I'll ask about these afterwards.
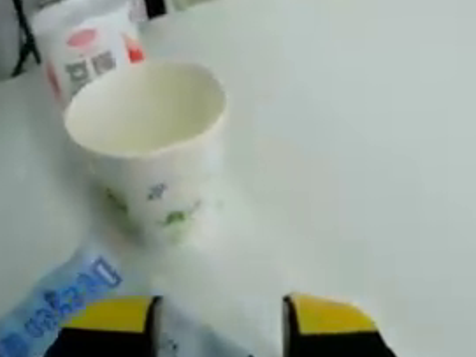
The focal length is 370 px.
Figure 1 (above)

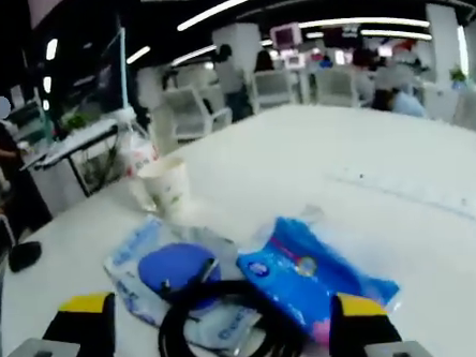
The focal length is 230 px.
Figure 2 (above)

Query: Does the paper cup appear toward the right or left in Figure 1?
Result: left
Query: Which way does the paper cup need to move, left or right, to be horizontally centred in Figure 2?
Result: right
